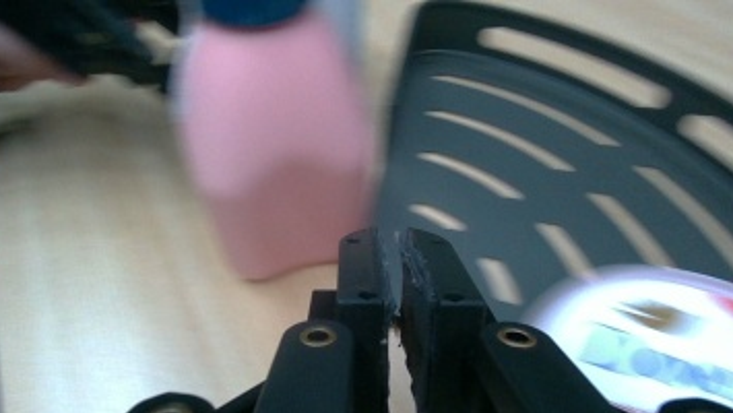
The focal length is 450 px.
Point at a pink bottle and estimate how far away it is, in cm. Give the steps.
Location: (275, 124)
Edges: (184, 152), (365, 106)
Span in the image = √((365 - 184)² + (152 - 106)²) = 187 px
True span ≈ 6.5 cm
Depth = focal length · true span / span in the image = 450 · 6.5 / 187 = 15.6 cm
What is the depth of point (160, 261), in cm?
21.3
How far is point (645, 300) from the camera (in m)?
0.12
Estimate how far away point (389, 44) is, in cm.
33.0
